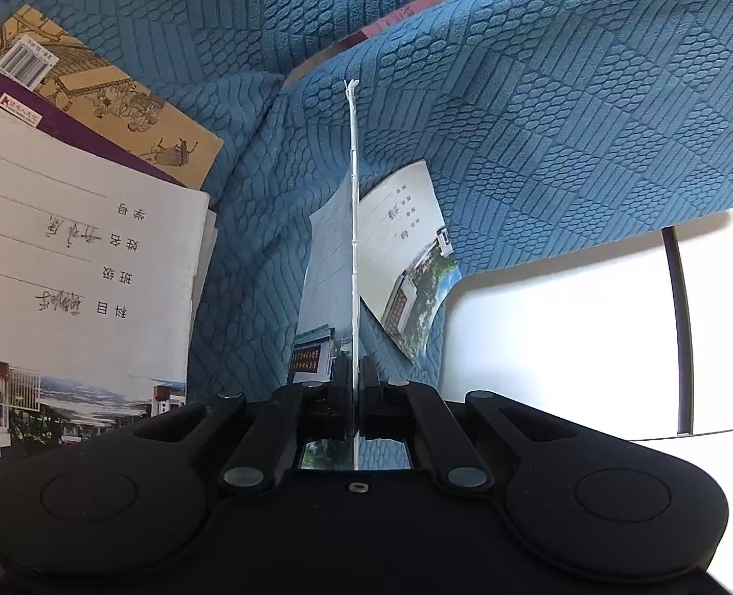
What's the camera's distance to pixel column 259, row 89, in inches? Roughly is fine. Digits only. 11
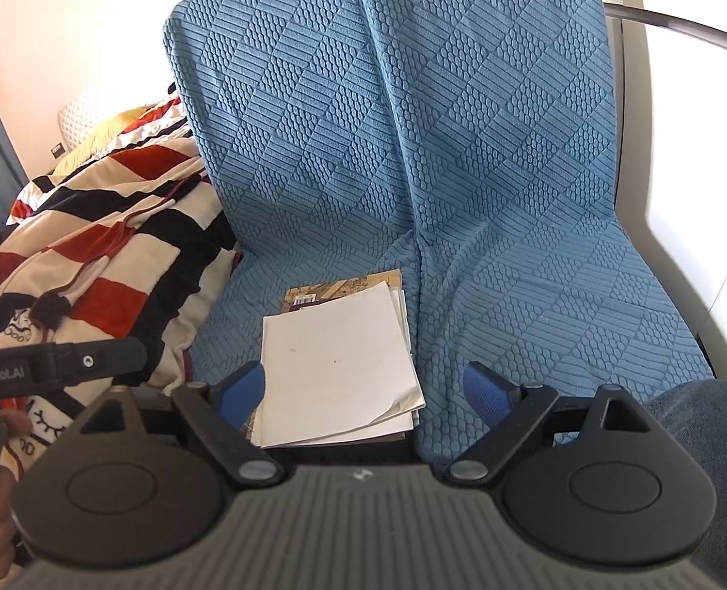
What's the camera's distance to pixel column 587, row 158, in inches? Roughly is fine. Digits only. 18
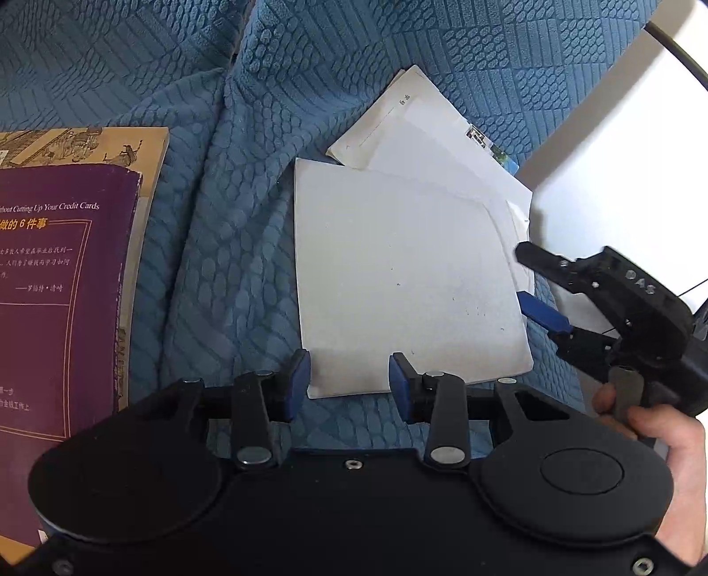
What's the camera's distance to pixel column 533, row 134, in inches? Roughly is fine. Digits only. 13
